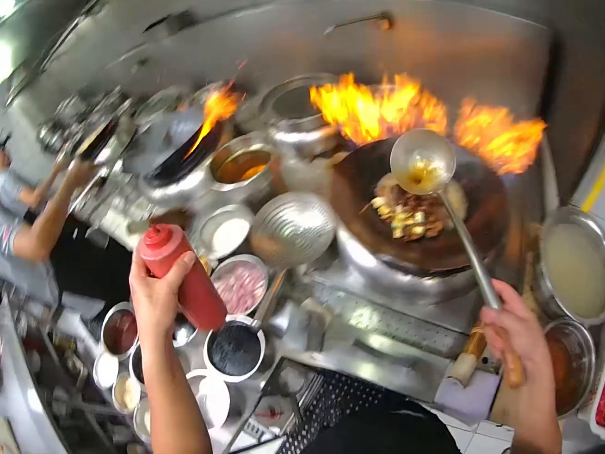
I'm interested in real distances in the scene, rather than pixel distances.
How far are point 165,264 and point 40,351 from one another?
6.404ft

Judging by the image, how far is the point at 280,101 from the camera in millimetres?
1097

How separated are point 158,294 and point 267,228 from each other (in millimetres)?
539

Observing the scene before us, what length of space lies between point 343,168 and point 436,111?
1.181ft

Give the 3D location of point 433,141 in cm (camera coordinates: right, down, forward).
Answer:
(30.6, -19.7, 58.9)

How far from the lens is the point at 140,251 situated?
353 millimetres

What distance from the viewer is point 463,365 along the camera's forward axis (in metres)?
0.463

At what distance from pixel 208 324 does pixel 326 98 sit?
70.6 centimetres

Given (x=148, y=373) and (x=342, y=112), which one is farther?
(x=342, y=112)

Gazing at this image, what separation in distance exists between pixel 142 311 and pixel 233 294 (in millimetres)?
406

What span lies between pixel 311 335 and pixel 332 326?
0.064m

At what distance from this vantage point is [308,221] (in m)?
0.852

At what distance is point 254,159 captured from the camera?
963mm

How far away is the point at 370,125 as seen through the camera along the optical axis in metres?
0.777

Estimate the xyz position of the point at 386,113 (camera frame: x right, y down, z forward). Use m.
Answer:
(0.256, -0.337, 0.778)

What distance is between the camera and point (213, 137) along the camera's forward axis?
112.5 centimetres

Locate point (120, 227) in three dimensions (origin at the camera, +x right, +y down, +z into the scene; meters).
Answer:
(-0.761, -0.004, 1.026)

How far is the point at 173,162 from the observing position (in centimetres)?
113.4

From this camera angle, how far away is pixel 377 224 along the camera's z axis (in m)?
0.725
